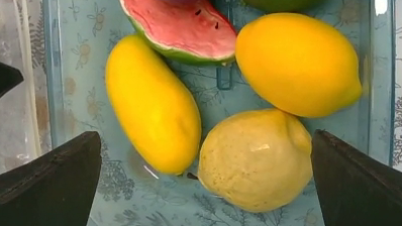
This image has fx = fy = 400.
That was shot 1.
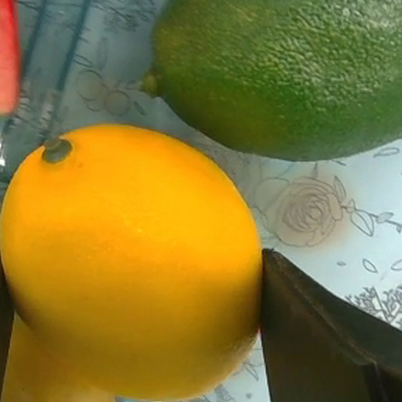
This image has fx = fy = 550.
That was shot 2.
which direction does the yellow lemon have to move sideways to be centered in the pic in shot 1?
Left.
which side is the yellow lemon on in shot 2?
Left.
